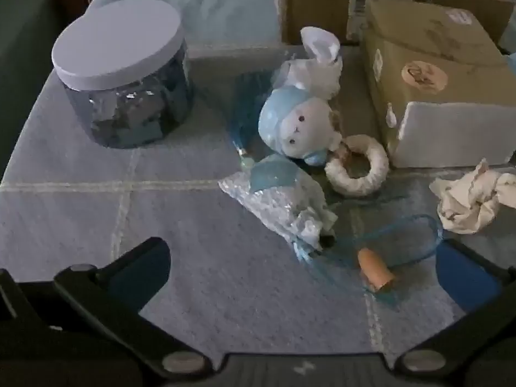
<question>What's the minimum gripper opening that fits around the pale blue plush doll near (294, 126)? I need it in millimeters.</question>
<answer>53 millimeters</answer>
